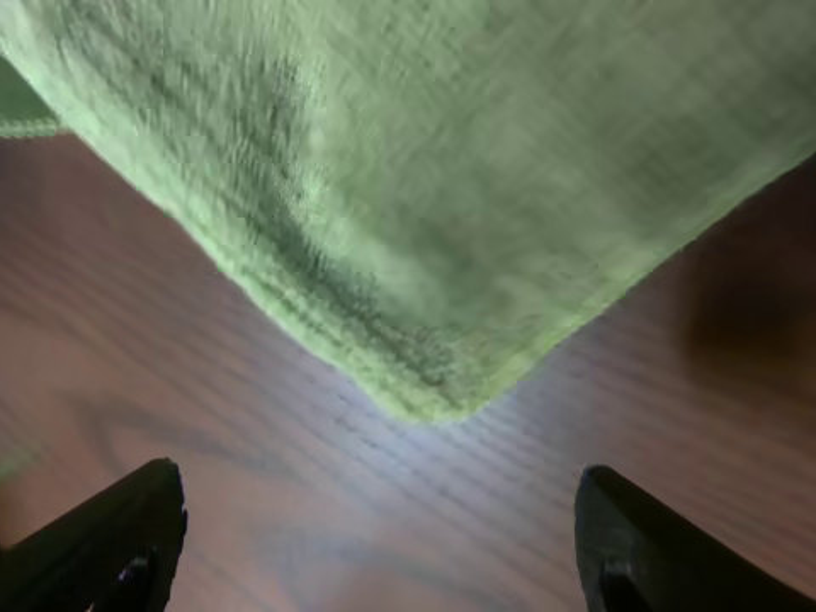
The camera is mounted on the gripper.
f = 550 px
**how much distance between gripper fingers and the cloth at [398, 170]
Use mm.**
65 mm

